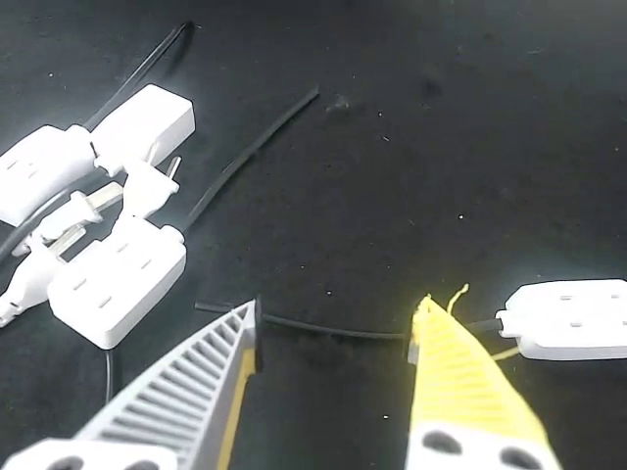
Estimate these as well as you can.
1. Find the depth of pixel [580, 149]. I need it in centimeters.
Pixel [580, 149] sits about 27 cm away.
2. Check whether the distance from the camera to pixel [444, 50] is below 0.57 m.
Yes
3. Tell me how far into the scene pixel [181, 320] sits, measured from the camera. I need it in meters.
Approximately 0.19 m.
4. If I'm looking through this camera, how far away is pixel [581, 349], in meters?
It's about 0.18 m away.
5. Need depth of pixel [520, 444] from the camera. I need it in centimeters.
7 cm from the camera.
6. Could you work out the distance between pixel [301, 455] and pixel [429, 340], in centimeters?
Estimated: 9 cm.
